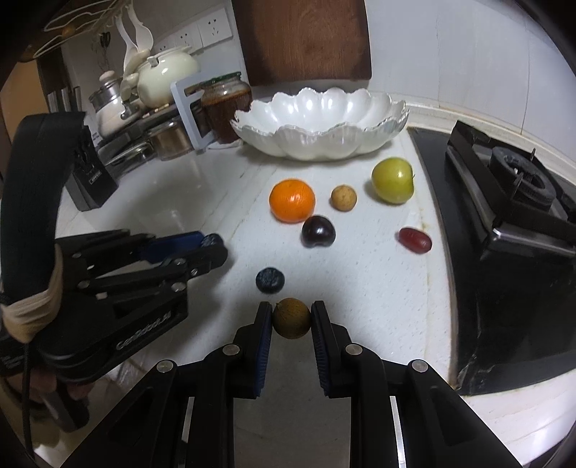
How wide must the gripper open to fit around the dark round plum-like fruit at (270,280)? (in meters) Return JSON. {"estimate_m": 0.023}
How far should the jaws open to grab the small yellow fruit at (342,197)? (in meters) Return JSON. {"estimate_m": 0.026}
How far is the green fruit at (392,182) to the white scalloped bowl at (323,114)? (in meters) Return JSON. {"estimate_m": 0.300}
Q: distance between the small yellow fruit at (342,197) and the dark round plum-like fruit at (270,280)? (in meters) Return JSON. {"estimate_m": 0.106}
